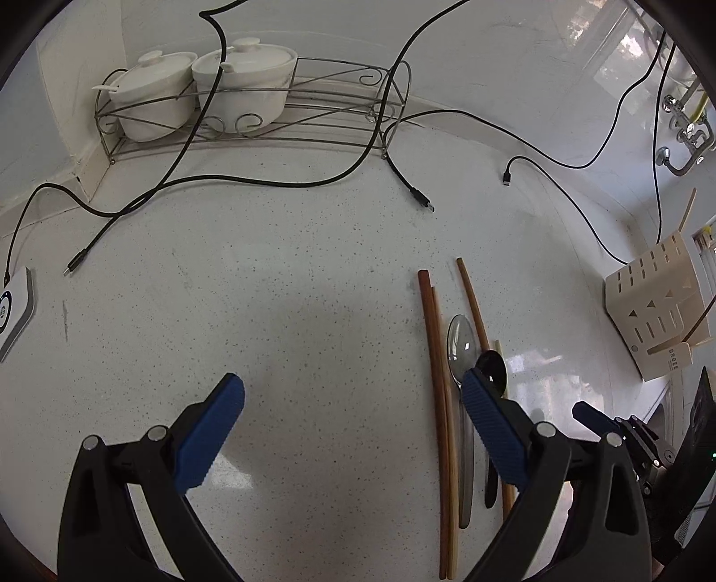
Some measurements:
The z-distance from the camera to point [201, 105] is 6.9 inches.
Comparing point [421, 144] with point [453, 367], the nearer to the camera is point [453, 367].
Relative to the camera, point [248, 330] sits at a depth of 6.5 inches.
